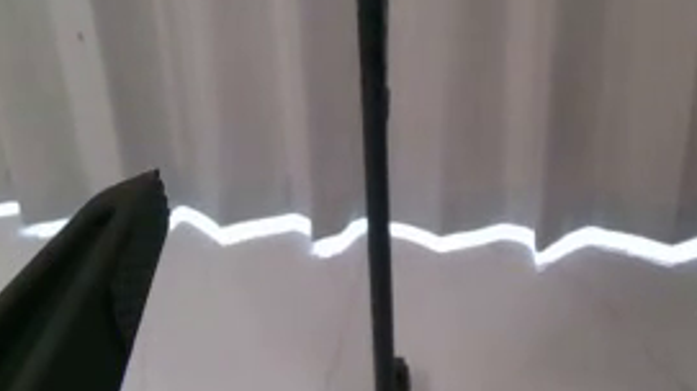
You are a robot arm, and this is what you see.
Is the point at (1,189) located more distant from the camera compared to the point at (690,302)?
yes
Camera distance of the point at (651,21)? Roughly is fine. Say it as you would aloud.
four feet
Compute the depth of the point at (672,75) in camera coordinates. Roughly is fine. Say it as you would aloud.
four feet
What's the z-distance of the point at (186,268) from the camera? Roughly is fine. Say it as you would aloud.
five feet
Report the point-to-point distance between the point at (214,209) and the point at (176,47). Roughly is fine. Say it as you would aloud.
one foot
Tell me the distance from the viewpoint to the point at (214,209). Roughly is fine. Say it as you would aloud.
five feet
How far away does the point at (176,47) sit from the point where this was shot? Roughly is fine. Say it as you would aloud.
five feet
